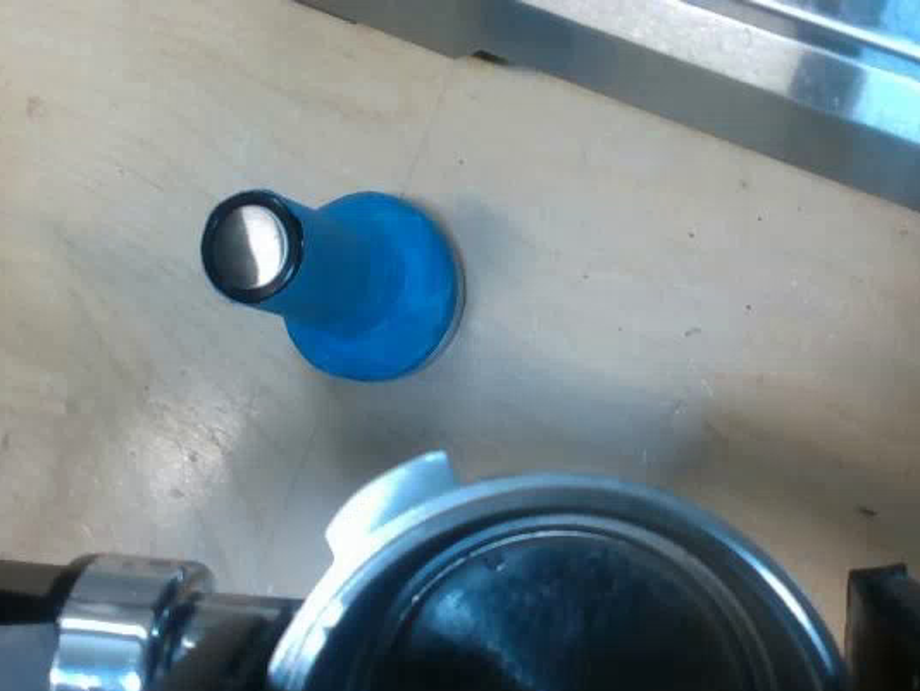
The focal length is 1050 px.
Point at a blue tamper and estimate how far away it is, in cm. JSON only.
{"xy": [355, 285], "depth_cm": 25.2}
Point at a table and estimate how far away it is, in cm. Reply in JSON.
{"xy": [674, 328], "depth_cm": 27.3}
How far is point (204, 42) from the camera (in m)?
0.309
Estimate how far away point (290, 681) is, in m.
0.105
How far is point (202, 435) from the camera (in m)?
0.307
